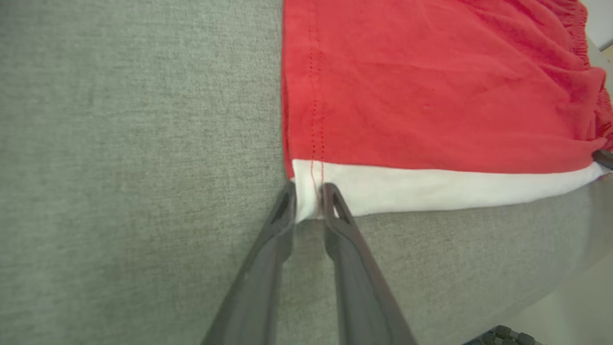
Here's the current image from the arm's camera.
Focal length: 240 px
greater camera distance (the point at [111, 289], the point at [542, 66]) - The point at [542, 66]
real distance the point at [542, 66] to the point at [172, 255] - 27.2 cm
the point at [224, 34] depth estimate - 10.1 cm
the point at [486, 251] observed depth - 12.7 cm
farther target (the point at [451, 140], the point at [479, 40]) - The point at [479, 40]
